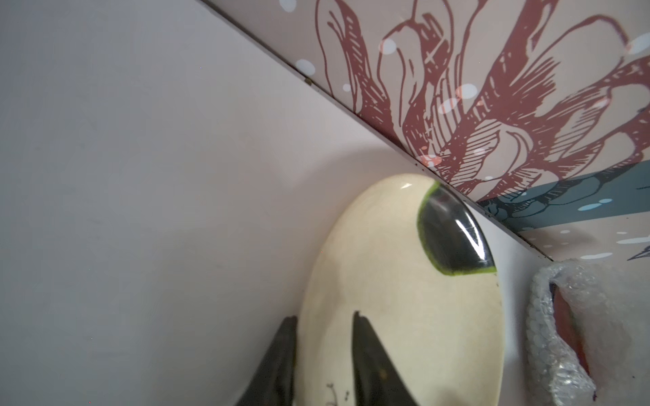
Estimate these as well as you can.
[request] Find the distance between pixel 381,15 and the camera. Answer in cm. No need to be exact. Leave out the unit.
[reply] 10
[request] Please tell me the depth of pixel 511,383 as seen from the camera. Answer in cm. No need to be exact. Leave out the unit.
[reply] 18
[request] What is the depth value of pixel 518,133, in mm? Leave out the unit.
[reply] 143
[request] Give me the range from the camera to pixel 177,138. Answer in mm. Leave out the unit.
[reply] 86
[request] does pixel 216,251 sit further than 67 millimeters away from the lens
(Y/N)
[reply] Y
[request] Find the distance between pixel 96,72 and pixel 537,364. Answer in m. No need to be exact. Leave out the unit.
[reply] 0.31
